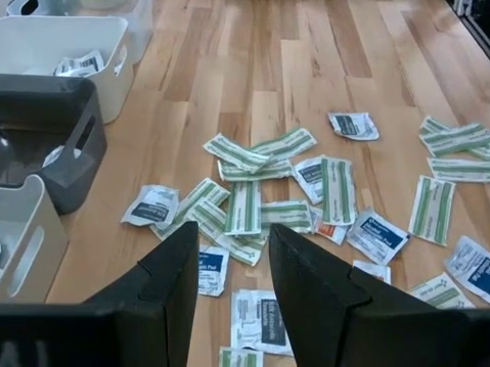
Answer right or left: which side of the gripper is the green-and-white strip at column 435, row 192 on in the image? -> right
Which side of the frame must the white packet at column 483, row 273 be shifted toward so it is in line with the gripper? -> left
Moving 30 cm along the pointing direction, do the gripper's fingertips overshoot the white packet? -> yes
To reach the green-and-white strip in this image, which way should the white packet go vertically? -> up
